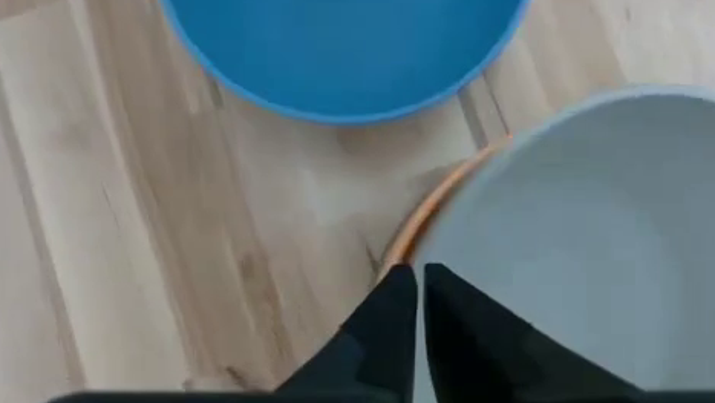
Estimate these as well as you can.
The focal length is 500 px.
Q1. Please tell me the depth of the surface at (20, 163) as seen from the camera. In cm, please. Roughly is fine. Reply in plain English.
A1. The camera depth at the surface at (20, 163) is 26 centimeters.

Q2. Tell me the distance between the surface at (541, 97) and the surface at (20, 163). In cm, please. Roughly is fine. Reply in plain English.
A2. The distance separating the surface at (541, 97) and the surface at (20, 163) is roughly 27 centimeters.

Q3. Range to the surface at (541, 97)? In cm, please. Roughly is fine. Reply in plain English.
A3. Measured from the camera, the surface at (541, 97) is 26 centimeters away.

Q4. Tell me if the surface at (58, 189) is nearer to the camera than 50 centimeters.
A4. Yes

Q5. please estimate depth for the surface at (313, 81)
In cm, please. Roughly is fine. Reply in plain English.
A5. Along the camera's viewing axis, the surface at (313, 81) is 24 centimeters out.

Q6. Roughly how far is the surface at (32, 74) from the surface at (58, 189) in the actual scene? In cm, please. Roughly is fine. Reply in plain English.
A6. Between the surface at (32, 74) and the surface at (58, 189), the distance is 6 centimeters.

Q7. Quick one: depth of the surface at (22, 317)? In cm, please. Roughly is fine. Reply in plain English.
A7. In this image, the depth of the surface at (22, 317) is roughly 25 centimeters.

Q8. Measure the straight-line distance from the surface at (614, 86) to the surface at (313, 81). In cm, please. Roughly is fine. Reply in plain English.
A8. The surface at (614, 86) and the surface at (313, 81) are 16 centimeters apart.

